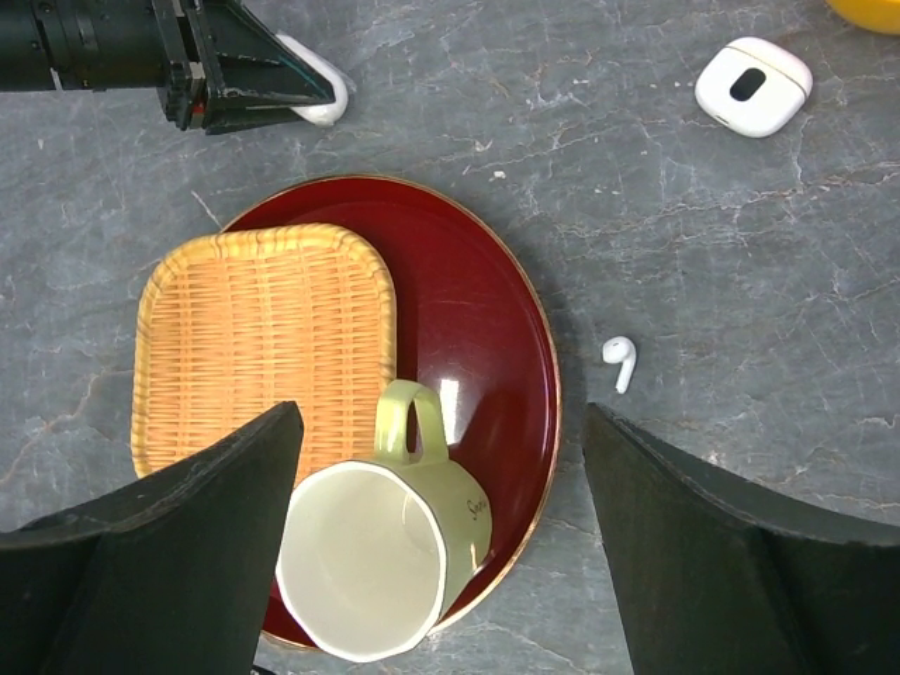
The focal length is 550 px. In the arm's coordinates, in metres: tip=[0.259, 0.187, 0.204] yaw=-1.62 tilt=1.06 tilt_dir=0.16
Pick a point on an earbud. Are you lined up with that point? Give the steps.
Earbud: at (620, 350)
Spot straight below the gripper: (549, 420)
Gap right in the picture ≈ 0.040 m
Gap up in the picture ≈ 0.038 m
Picture right, in the arm's axes = (cos(yaw), sin(yaw)) = (cos(-1.62), sin(-1.62)) = (-0.049, -0.999)
Picture up, in the arm's axes = (-sin(yaw), cos(yaw)) = (0.999, -0.049)
Move = gap right × picture right + gap up × picture up = 0.040 × (-0.049, -0.999) + 0.038 × (0.999, -0.049) = (0.036, -0.042) m
New position = tip + move = (0.259, 0.187) + (0.036, -0.042) = (0.295, 0.145) m
Length of the move = √(0.036² + (-0.042)²) = 0.055 m
Lined up (within 0.02 m)? 0.055 ≥ 0.02, so no
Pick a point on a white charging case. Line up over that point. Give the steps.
White charging case: at (754, 85)
Spot straight below the gripper: (549, 420)
Gap right in the picture ≈ 0.117 m
Gap up in the picture ≈ 0.175 m
Picture right, in the arm's axes = (cos(yaw), sin(yaw)) = (cos(-1.62), sin(-1.62)) = (-0.049, -0.999)
Picture up, in the arm's axes = (-sin(yaw), cos(yaw)) = (0.999, -0.049)
Move = gap right × picture right + gap up × picture up = 0.117 × (-0.049, -0.999) + 0.175 × (0.999, -0.049) = (0.169, -0.125) m
New position = tip + move = (0.259, 0.187) + (0.169, -0.125) = (0.428, 0.062) m
Length of the move = √(0.169² + (-0.125)²) = 0.210 m
Already lined up (within 0.02 m)? 0.210 ≥ 0.02, so no
